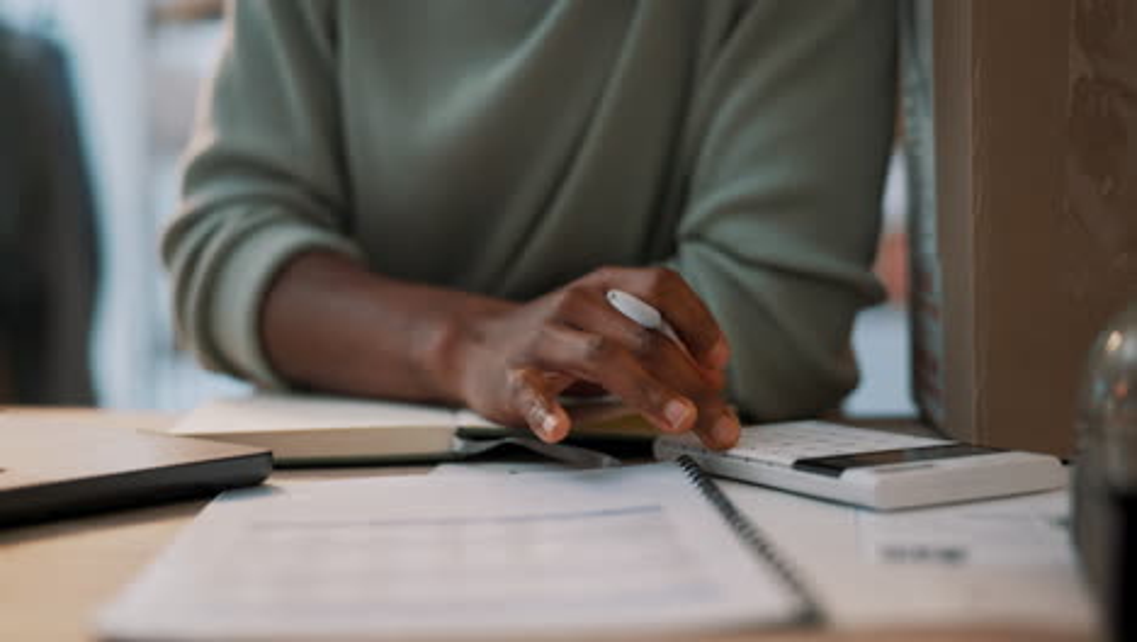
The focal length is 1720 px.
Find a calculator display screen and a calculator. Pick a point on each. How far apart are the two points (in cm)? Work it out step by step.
Calculator display screen: pixel (890, 458), depth ~ 77.4 cm
Calculator: pixel (868, 465), depth ~ 75.6 cm
Gap across the image ~ 1.3 cm
Depth gap = 77.4 - 75.6 = 1.8 cm
Total distance = sqrt(gap across the image**2 + depth gap**2) = sqrt(1.3**2 + 1.8**2) = 2.2 cm
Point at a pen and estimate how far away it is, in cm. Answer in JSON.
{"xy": [642, 314], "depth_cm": 83.2}
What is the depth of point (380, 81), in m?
1.145
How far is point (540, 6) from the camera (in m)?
1.134
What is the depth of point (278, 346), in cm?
106.1
